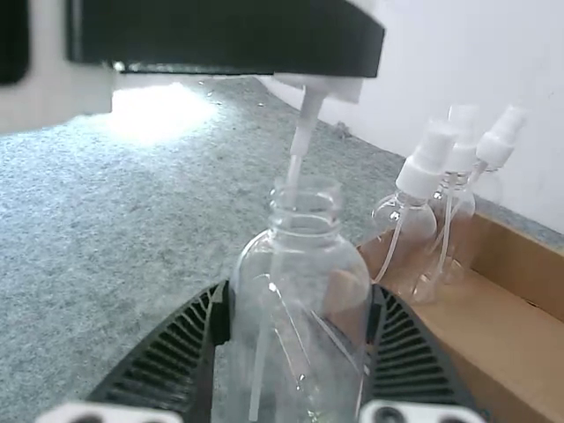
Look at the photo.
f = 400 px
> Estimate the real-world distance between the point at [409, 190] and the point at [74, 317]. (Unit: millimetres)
I get 219 mm.
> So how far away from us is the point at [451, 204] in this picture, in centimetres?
I'd say 28.2 cm.
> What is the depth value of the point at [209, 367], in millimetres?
Roughly 101 mm from the viewpoint.
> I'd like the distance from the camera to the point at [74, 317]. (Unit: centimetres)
About 24.6 cm.
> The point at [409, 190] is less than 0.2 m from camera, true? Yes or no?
No
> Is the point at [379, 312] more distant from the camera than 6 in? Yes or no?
No
